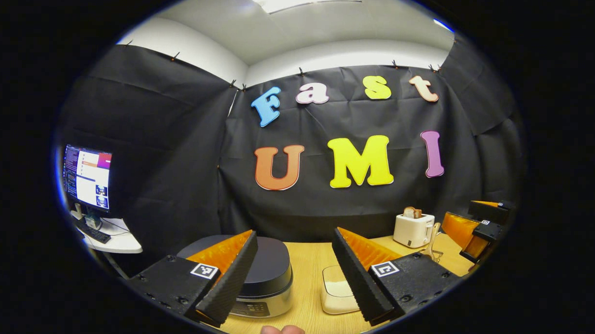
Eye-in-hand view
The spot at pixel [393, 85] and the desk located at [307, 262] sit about 118.4 cm from each other.
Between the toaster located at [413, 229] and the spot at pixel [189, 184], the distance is 120.2 cm.
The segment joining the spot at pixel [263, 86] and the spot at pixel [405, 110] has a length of 108.5 cm.
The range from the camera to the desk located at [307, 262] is 50.5 cm.
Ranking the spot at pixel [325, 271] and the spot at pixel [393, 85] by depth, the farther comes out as the spot at pixel [393, 85].
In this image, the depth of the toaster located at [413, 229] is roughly 44.1 cm.
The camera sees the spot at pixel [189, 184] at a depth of 79.2 cm.
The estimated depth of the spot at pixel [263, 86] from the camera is 111.5 cm.
